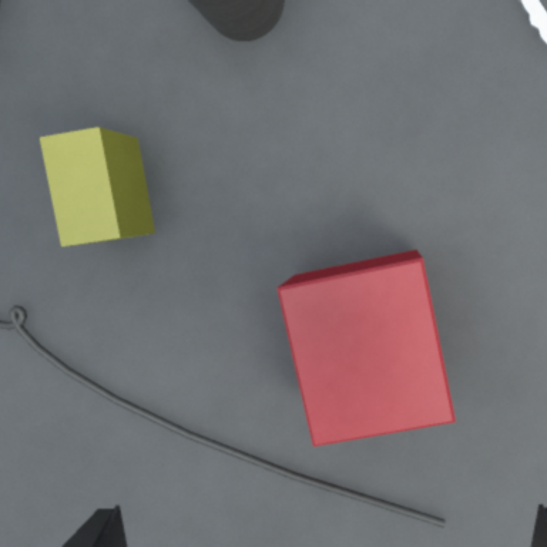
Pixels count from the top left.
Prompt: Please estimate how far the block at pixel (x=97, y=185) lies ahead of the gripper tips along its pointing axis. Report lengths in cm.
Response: 11 cm

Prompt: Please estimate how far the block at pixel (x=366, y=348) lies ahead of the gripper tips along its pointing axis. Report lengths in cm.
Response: 8 cm

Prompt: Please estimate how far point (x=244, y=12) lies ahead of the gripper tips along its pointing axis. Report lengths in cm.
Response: 13 cm

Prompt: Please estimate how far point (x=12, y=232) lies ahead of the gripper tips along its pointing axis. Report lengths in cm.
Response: 14 cm

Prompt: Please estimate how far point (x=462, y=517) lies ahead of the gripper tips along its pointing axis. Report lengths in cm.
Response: 9 cm

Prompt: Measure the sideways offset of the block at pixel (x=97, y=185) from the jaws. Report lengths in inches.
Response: 3 in left

